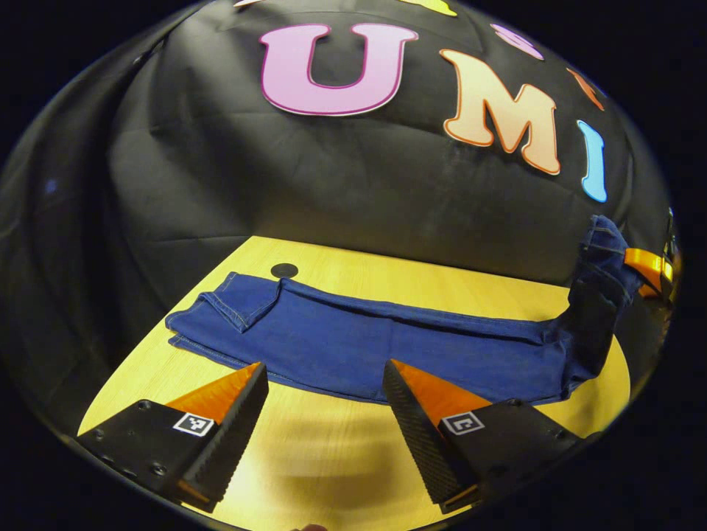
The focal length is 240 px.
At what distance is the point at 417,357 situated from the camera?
0.977 ft

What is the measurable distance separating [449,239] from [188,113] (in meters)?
0.724

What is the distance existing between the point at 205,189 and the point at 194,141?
148mm

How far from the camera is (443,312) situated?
374mm

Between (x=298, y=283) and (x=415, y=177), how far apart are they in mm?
328

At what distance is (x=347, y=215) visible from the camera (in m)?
0.509

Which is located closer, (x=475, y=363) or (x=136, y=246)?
(x=475, y=363)

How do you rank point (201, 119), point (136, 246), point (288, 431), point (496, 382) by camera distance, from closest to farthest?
point (288, 431), point (496, 382), point (201, 119), point (136, 246)

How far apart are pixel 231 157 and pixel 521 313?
0.768 meters

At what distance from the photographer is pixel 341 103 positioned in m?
0.349

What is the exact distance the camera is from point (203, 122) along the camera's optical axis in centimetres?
36.5

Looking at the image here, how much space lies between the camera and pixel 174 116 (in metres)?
0.338

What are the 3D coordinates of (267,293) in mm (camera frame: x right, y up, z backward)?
(-138, -52, -359)

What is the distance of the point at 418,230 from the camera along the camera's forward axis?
0.514m

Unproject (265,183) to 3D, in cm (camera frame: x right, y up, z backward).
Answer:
(-19.1, 20.9, -46.8)

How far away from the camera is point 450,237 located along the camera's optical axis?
1.692 ft

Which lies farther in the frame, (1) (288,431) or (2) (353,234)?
(2) (353,234)

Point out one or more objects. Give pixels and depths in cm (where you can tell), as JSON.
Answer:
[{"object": "wooden table", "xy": [328, 457]}, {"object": "blue jeans", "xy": [372, 339], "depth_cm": 32.1}, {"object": "cuffs", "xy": [233, 313], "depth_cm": 30.3}]
